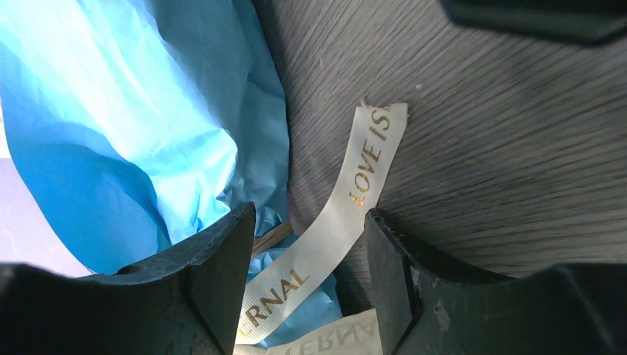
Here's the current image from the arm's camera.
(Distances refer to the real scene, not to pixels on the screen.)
From the spot at pixel x=130, y=174 to the spot at pixel x=145, y=146 it is 7.0 centimetres.
The camera is separated from the spot at pixel x=580, y=32 by 6.9 centimetres.
Along the camera's viewing axis, the spot at pixel x=145, y=146 is 13.4 centimetres out.
